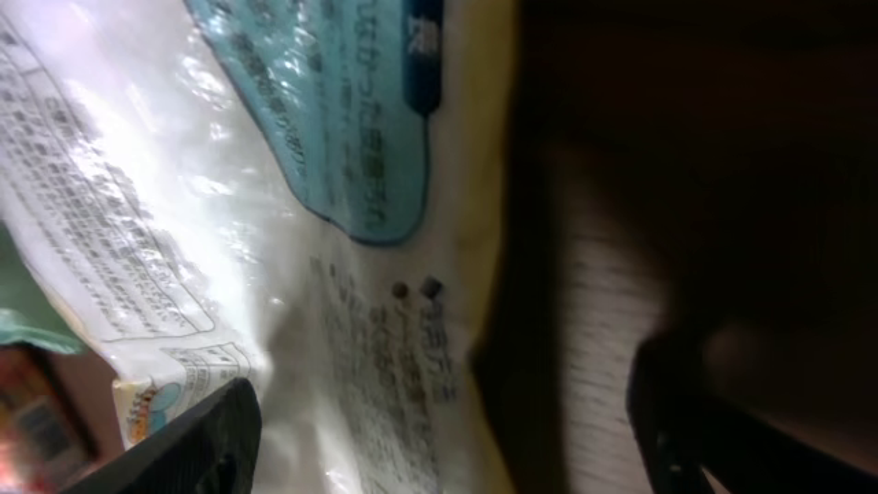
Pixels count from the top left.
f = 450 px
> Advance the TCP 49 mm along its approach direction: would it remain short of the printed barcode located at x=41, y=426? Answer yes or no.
Yes.
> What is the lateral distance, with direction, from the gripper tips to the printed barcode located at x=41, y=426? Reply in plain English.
For the fingers to line up with the printed barcode located at x=41, y=426, the hand should shift 18 cm left.
